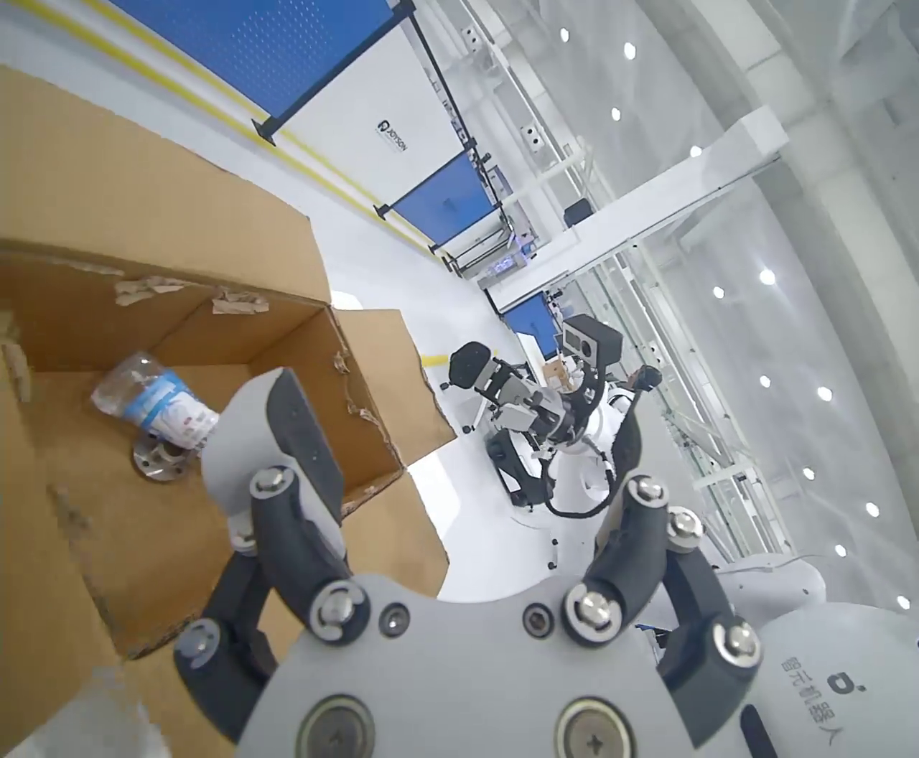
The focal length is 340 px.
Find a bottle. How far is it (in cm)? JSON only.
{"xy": [141, 393], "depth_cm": 29.6}
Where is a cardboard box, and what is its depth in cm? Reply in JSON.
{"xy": [110, 559], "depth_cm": 26.1}
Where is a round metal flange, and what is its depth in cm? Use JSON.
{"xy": [158, 459], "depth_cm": 32.3}
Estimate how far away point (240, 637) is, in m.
0.072
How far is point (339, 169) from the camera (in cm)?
265.0
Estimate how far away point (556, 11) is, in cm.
574.6
